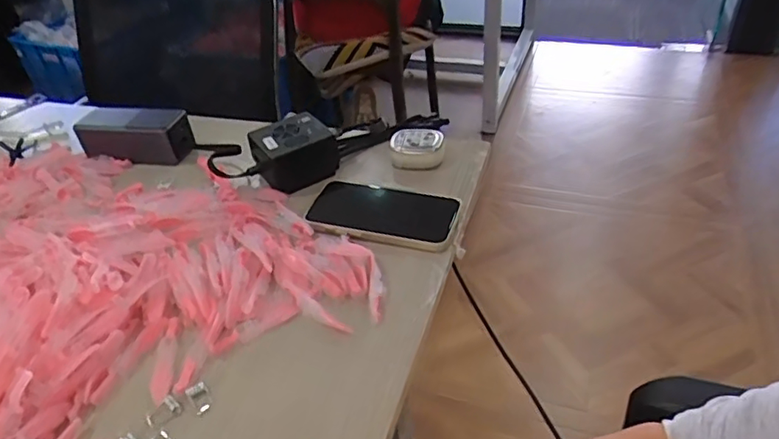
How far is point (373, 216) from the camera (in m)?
0.54
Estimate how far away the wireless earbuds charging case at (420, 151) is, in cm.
61.1
